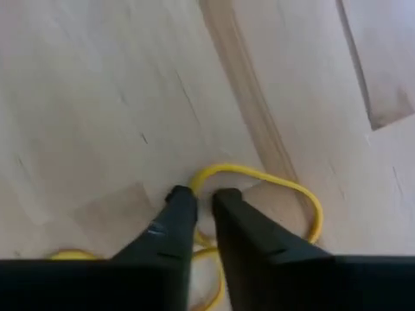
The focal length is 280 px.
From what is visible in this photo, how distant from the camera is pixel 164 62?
88mm

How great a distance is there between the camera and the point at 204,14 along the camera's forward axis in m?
0.087

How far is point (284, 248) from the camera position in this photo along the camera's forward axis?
6.4cm

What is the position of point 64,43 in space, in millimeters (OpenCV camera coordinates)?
(-44, -35, 83)

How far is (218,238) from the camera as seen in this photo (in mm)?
99

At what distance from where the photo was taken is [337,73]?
0.320ft

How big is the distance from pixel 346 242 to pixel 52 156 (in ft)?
0.375

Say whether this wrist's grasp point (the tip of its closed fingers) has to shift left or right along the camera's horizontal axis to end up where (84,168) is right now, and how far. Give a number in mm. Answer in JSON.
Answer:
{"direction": "left", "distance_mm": 43}

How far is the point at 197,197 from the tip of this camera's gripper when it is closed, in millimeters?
11

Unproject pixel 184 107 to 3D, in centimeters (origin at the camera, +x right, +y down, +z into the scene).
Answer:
(-0.8, -1.6, 9.3)

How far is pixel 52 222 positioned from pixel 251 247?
2.80 inches

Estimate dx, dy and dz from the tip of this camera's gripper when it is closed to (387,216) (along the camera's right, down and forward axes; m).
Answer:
(0.069, 0.006, 0.004)

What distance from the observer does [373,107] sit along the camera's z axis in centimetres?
10.2

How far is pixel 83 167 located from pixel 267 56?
0.072m

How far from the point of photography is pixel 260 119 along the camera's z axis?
9.8cm

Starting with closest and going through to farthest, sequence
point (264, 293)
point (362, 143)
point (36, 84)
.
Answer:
point (264, 293), point (36, 84), point (362, 143)

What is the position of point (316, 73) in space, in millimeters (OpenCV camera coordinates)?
(36, -27, 97)

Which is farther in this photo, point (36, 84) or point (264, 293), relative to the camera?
point (36, 84)

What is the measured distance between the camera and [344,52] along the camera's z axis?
0.316 ft

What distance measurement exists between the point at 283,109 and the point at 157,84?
0.142ft

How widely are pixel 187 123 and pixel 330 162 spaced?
2.13 inches

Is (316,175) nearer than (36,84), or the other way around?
(36,84)

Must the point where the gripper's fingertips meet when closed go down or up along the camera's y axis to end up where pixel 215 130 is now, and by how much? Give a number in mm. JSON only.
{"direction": "up", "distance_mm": 26}

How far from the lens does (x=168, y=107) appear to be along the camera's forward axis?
0.302ft

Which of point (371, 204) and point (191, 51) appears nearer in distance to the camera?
point (191, 51)

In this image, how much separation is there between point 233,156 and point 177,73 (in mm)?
34

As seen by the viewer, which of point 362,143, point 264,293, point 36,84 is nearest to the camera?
point 264,293
